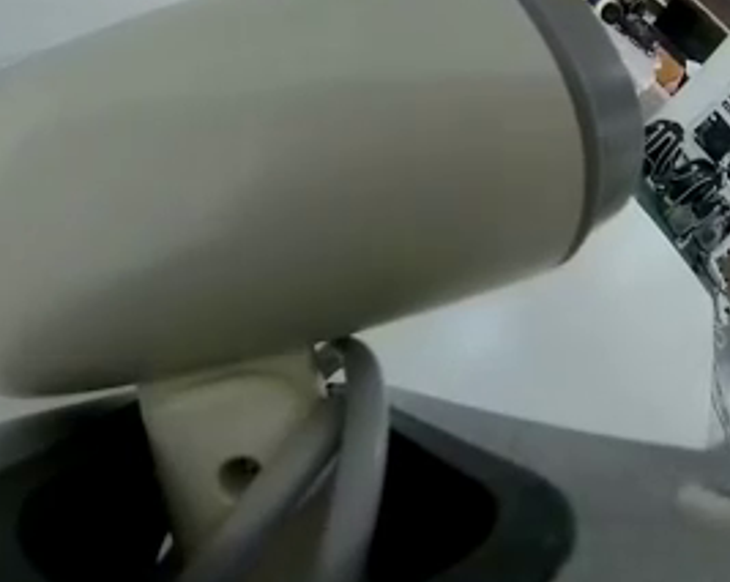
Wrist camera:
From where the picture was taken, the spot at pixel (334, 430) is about 0.075 metres away.
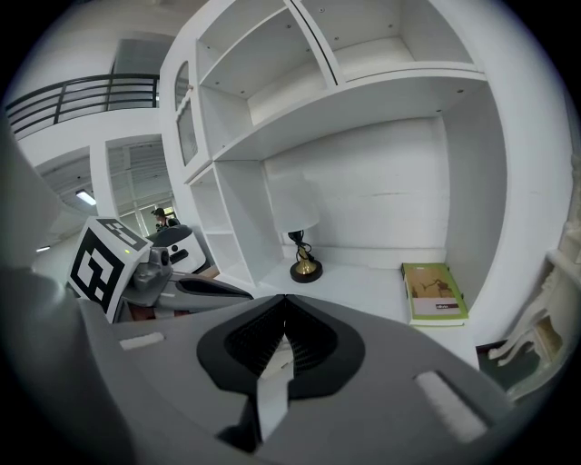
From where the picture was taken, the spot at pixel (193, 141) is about 0.398 metres away.
